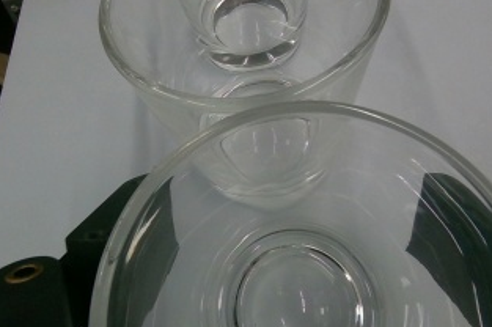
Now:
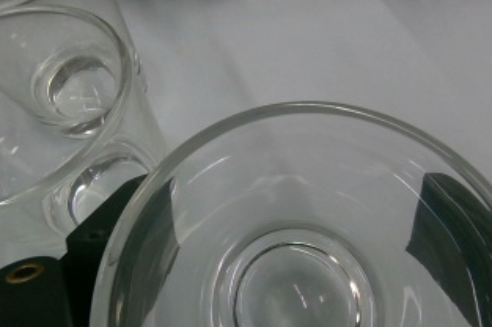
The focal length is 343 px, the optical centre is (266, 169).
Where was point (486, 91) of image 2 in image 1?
out of view
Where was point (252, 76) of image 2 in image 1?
[426, 45]
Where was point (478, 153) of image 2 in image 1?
out of view
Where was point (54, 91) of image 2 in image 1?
[218, 16]
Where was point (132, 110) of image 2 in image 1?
[290, 54]
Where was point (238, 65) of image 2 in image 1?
[411, 30]
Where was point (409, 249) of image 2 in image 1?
moved
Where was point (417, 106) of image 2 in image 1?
out of view
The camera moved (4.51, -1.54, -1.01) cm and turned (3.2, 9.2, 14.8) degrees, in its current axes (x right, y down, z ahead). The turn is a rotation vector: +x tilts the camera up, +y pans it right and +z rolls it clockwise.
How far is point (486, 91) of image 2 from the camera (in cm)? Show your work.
Same point in image 1: out of view, so can't triangulate
Estimated depth ≈ 19.3 cm
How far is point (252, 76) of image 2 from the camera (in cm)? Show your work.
Same point in image 1: (426, 45)
Lens distortion: small
Corrected for the turn = (426, 45) rotated by (-3.2, -9.2, -14.8) degrees = (330, 45)
Disparity in x = 330 - 252 = 78 px
Pixels from centre = 330 - 266 = 64 px
Depth = (focal length · move right - pixels from centre · move ahead) / disparity = (343 · 4.51 - 64 · (-1.01)) / 78 = (1546.93 - (-64.64)) / 78 = 1611.57 / 78 = 20.7 cm
